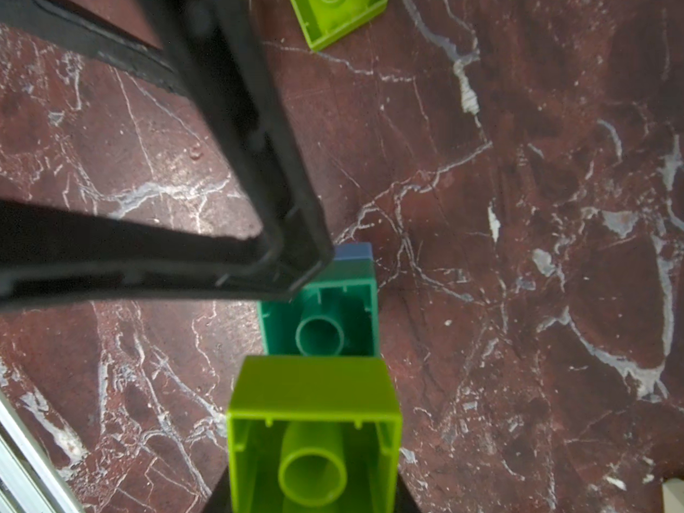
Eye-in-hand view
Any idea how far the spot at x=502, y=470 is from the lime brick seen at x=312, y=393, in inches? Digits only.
7.0
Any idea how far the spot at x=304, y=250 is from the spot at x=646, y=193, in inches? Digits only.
6.4
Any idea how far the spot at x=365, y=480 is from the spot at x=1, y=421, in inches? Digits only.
10.5
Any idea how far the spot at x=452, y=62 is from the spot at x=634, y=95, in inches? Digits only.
2.8
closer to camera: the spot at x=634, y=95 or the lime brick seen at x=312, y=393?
lime brick seen at x=312, y=393
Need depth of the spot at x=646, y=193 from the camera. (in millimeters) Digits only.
162
